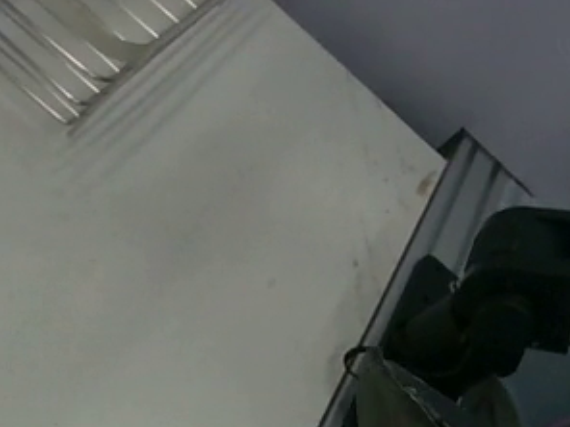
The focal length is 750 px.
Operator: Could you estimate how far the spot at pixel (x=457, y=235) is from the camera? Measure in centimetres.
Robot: 69.2 cm
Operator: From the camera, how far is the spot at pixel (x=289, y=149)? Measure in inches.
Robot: 24.6 in
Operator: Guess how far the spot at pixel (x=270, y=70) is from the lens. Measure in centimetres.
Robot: 66.8 cm
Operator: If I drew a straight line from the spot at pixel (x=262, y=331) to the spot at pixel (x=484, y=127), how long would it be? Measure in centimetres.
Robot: 37.2 cm
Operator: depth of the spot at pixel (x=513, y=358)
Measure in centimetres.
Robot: 46.5 cm
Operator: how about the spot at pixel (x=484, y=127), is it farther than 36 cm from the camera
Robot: yes
